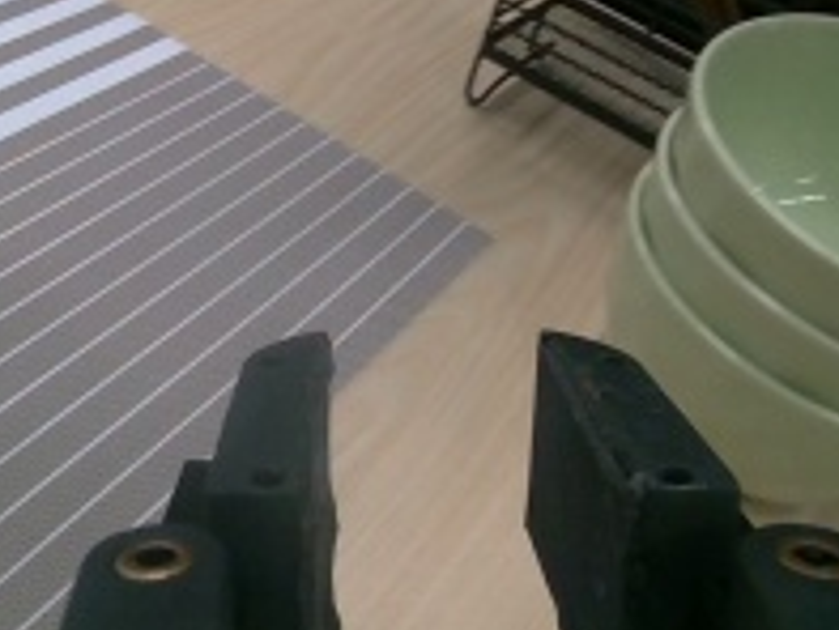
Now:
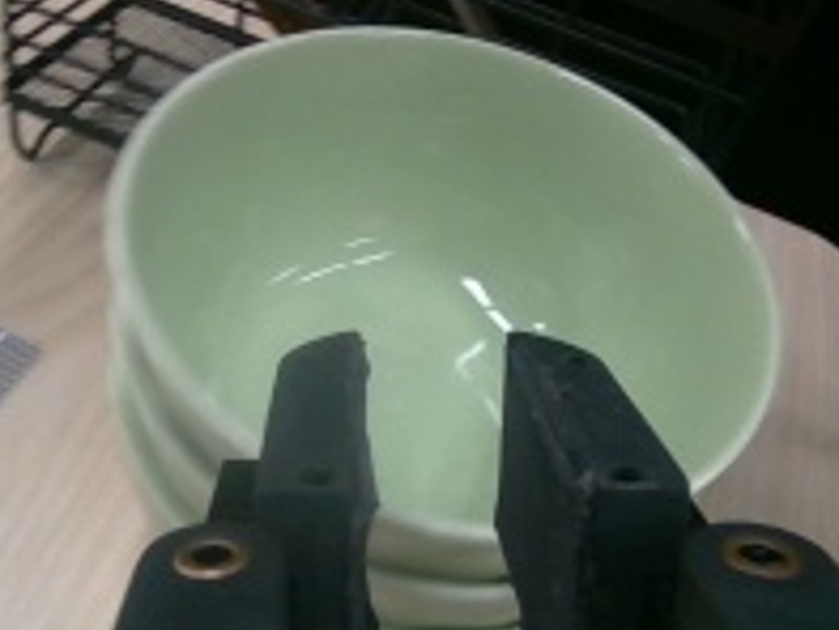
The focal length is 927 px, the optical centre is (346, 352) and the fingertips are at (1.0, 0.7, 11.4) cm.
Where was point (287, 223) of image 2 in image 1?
[747, 161]
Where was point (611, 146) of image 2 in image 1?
out of view
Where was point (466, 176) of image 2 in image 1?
out of view
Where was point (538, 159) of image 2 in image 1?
out of view
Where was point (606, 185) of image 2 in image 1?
out of view
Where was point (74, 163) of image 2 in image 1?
[507, 114]
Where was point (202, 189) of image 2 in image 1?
[689, 126]
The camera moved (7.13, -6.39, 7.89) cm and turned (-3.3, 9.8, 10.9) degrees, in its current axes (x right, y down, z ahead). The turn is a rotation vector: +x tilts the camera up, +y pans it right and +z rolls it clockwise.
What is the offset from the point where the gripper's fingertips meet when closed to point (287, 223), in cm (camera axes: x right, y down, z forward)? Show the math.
Same point in image 1: (747, 161)
Lens distortion: small
Without the rotation = (747, 161) rotated by (3.3, -9.8, -10.9) degrees = (530, 61)
Parallax in x = 530 − 287 = 243 px
Pixels from centre = 530 − 346 = 184 px
Depth = (focal length × move right − pixels from centre × move ahead) ÷ parallax = (927 × 7.13 − 184 × 7.89) ÷ 243 = (6609.51 − 1451.76) ÷ 243 = 5157.75 ÷ 243 = 21.2 cm
Right of the camera = (x − centre x) × depth ÷ focal length = (287 − 346) × 21.2 ÷ 927 = -1.3 cm
Down from the camera = (y − centre y) × depth ÷ focal length = (223 − 352) × 21.2 ÷ 927 = -3.0 cm
From the fingertips = (right, down, depth) − fingertips = (-1.3, -3.0, 21.2) − (1.0, 0.7, 11.4) = (-2.3, -3.7, 9.8) cm
Would the fingertips close on that exact spot? no
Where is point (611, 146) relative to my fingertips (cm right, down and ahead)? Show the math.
Same point in image 1: out of view, so can't triangulate
Depth ≈ 20.1 cm
Right of the camera = (x − centre x) × depth ÷ focal length = (611 − 346) × 20.1 ÷ 927 = 5.7 cm
Down from the camera = (y − centre y) × depth ÷ focal length = (146 − 352) × 20.1 ÷ 927 = -4.5 cm
From the fingertips = (right, down, depth) − fingertips = (5.7, -4.5, 20.1) − (1.0, 0.7, 11.4) = (4.7, -5.2, 8.7) cm
Would the fingertips close on that exact spot? no
